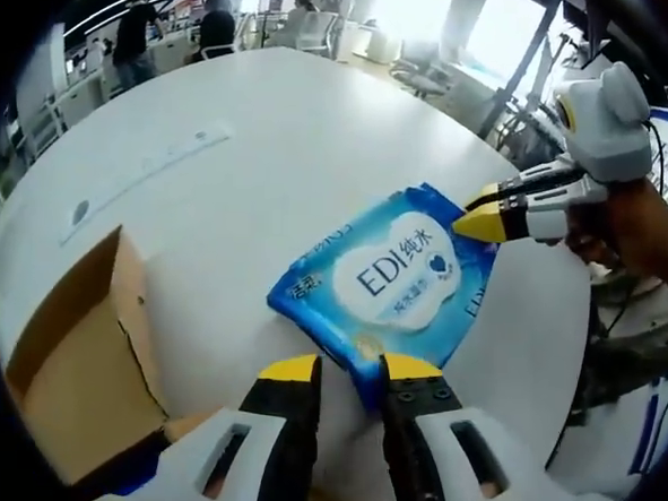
Along the viewing direction, how far away is the spot at (337, 293)? I need it in m. -> 0.144 m, roughly.
The spot at (283, 390) or the round white desk located at (263, 128), which one's closer? -> Pretty sure it's the spot at (283, 390).
So is the spot at (425, 268) further from the camera than 0.2 m, would you say? Return a boolean. -> False
The spot at (315, 248) or the spot at (353, 336), which one's closer? -> I'd say the spot at (353, 336).
The round white desk located at (263, 128) and the spot at (337, 293): distance? I need it in m. -> ~0.267 m
Guess how far the spot at (284, 239) is from the lens. I need it in m. -> It's 0.203 m away.
